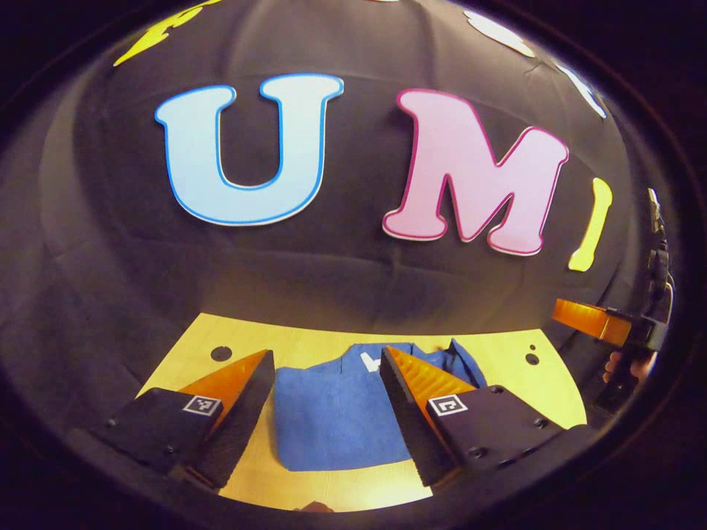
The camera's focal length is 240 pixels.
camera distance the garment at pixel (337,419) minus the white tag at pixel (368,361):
-153 millimeters.
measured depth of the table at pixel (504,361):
507 millimeters.
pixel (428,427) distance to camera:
67 millimeters.
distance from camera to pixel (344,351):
514 millimeters.
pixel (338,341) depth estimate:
546 millimeters.
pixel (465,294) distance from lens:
500 millimeters.
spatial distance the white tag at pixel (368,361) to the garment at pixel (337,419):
176 millimeters.
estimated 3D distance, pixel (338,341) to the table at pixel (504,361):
476 millimeters.
